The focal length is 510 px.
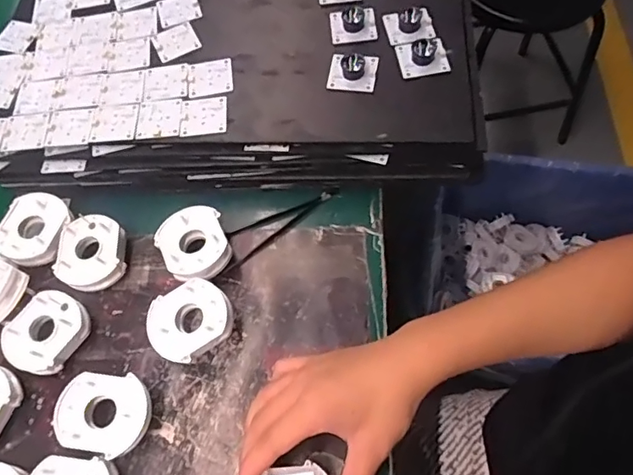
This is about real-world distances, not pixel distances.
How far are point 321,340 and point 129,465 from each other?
0.625 ft

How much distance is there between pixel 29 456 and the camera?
1.378ft

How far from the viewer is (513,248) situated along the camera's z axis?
46.51 inches

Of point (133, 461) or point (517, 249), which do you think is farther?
point (517, 249)

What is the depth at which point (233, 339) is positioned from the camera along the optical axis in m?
0.453

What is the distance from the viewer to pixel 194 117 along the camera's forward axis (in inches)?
18.81

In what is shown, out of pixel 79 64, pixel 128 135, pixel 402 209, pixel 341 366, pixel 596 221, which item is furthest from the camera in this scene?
pixel 596 221

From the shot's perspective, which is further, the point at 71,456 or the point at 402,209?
the point at 402,209

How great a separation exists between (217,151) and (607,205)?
942 mm

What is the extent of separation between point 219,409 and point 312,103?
0.944 ft

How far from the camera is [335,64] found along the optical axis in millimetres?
488

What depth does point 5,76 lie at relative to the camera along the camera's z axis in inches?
20.57

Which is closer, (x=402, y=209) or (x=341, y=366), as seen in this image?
(x=341, y=366)

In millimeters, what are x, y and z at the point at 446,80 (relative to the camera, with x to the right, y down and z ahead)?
(121, -146, 476)

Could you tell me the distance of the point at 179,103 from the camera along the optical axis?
0.489m

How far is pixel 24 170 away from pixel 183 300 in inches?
8.83

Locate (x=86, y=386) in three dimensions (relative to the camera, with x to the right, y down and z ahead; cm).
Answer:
(-18.7, 12.1, 40.9)

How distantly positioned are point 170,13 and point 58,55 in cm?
12.5

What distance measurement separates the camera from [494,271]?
1190mm

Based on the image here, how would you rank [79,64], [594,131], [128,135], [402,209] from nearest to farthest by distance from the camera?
[128,135]
[79,64]
[402,209]
[594,131]

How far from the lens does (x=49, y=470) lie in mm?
393

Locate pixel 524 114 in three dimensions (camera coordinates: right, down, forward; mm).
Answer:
(520, -307, 1286)

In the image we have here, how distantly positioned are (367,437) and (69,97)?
1.393ft
